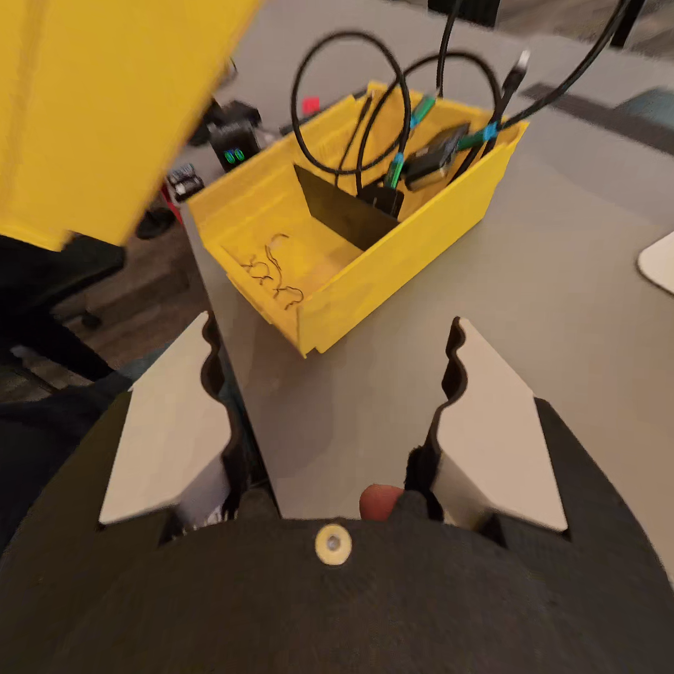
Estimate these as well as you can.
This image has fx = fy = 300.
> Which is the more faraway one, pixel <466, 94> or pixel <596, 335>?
pixel <466, 94>
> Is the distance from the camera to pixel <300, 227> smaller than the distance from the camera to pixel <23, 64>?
no
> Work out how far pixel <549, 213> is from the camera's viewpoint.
approx. 35.8 centimeters
